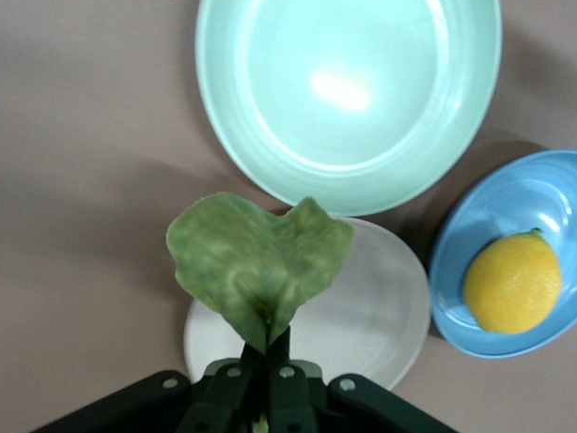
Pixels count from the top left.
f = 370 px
**Question:** Give a pixel on the lettuce, and its distance along the optical axis in metres.
**Answer:** (257,256), 0.13 m

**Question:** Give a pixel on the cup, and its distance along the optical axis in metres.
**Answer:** not found

**Question:** What is the depth value of the beige plate near (365,317)? A rough figure will do.
**Answer:** roughly 0.32 m

**Question:** Find the depth of pixel (308,224). A rough figure will do.
**Answer:** roughly 0.14 m

